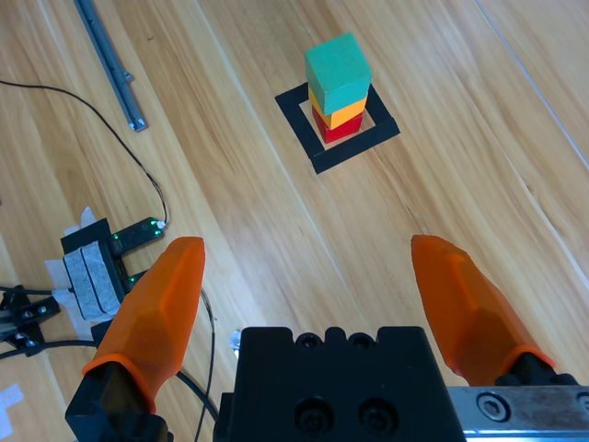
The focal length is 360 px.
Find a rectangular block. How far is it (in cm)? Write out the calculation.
Position in the image: (338, 71)
Endpoints: (324, 43), (351, 103)
Span in the image = sqrt((351 - 324)**2 + (103 - 43)**2) = 66 px
Actual span ~ 5.3 cm
Distance from the camera = focal length * actual span / span in the image = 360 * 5.3 / 66 = 28.9 cm
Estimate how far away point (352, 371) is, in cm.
7.3
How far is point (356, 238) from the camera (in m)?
0.38
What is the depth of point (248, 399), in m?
0.07
